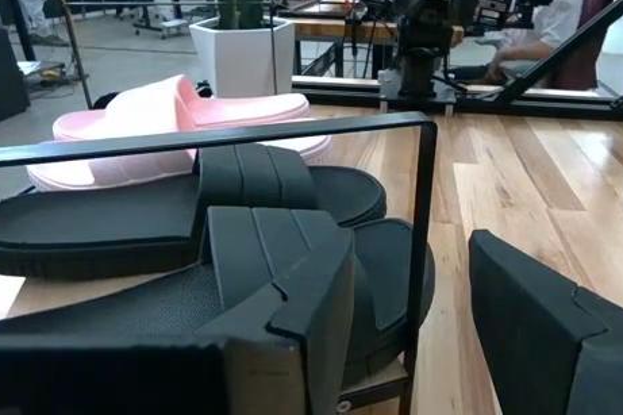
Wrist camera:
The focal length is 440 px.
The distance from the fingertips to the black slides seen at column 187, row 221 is 23cm.
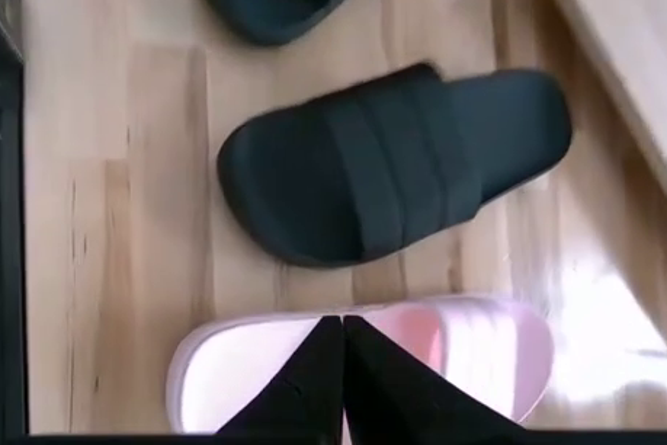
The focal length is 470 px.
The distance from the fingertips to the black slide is 17cm.
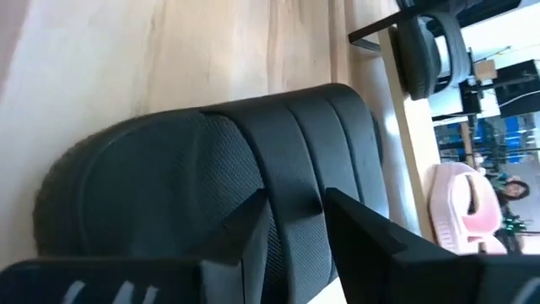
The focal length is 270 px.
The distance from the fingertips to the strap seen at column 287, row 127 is 3cm.
